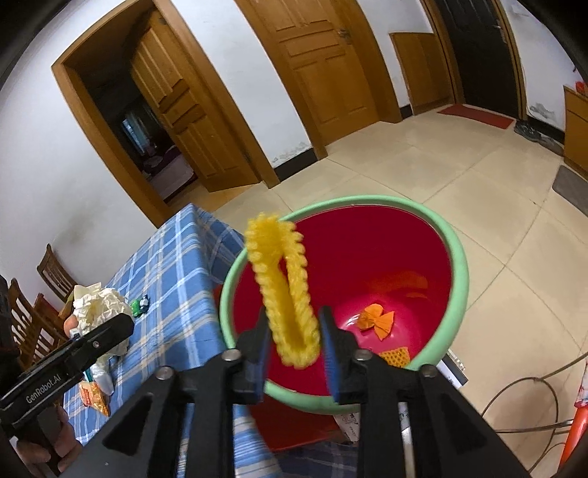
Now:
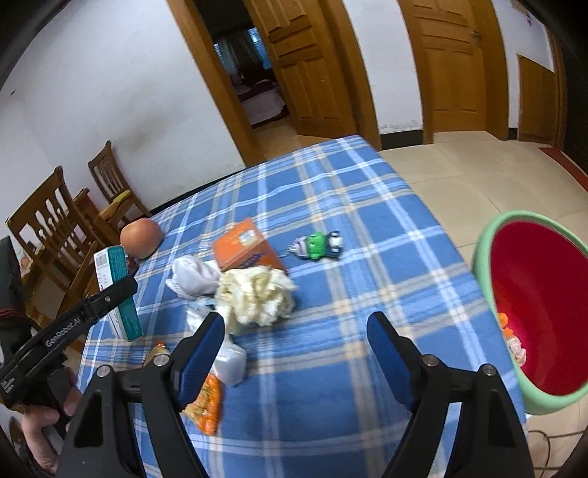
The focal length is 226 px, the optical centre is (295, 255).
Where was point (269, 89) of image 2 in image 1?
[178, 155]
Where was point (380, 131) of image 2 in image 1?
[273, 165]
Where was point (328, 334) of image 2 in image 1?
[137, 357]
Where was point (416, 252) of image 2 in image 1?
[177, 295]
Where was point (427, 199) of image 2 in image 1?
hidden
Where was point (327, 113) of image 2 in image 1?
[225, 164]
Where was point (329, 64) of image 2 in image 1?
[212, 119]
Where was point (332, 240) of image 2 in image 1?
[140, 302]
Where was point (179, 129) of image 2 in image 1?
[103, 221]
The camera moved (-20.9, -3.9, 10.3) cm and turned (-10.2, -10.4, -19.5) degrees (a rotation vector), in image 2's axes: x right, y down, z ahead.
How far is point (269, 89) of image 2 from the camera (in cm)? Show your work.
Match in image 1: (178, 155)
Lens distortion: too large to triangulate
Depth by eye ~ 268.2 cm
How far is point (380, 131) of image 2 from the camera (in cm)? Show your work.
Match in image 1: (273, 165)
Lens distortion: too large to triangulate
Depth by eye ~ 131.4 cm
